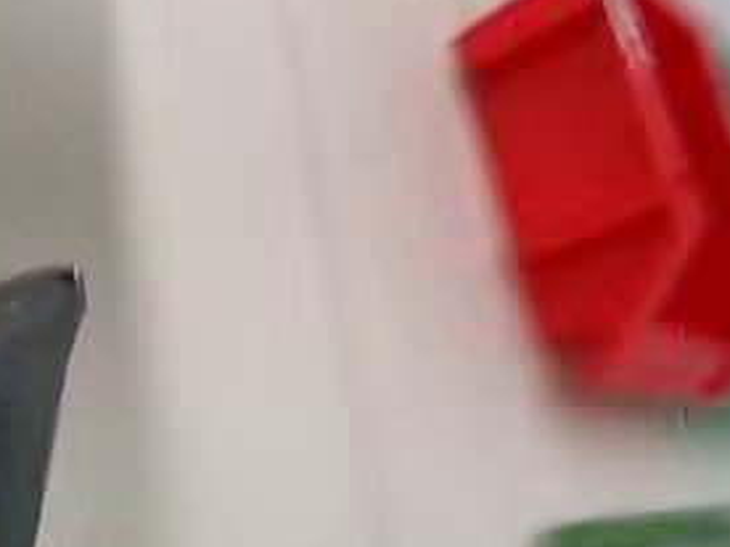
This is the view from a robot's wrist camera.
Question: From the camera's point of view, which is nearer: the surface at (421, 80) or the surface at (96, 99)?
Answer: surface at (96, 99)

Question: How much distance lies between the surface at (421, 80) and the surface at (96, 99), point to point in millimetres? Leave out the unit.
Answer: 179

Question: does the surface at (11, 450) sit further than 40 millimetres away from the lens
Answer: Yes.

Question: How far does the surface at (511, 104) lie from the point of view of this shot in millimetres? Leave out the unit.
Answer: 405

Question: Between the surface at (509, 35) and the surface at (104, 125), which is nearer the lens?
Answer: surface at (104, 125)

